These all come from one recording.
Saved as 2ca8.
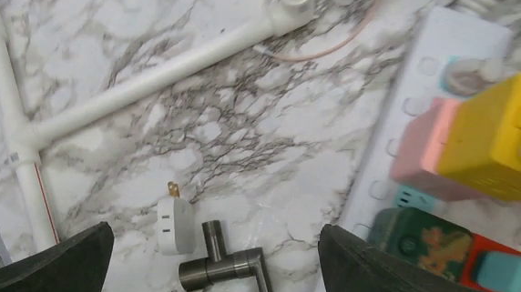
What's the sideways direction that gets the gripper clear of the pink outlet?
left

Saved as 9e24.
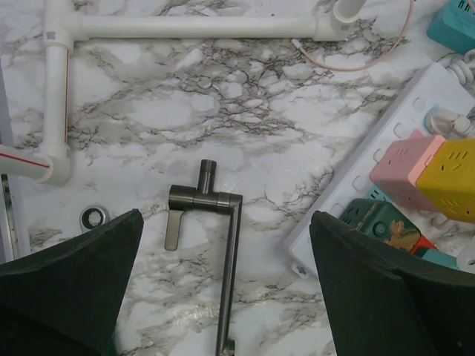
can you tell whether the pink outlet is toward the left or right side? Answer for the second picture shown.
right

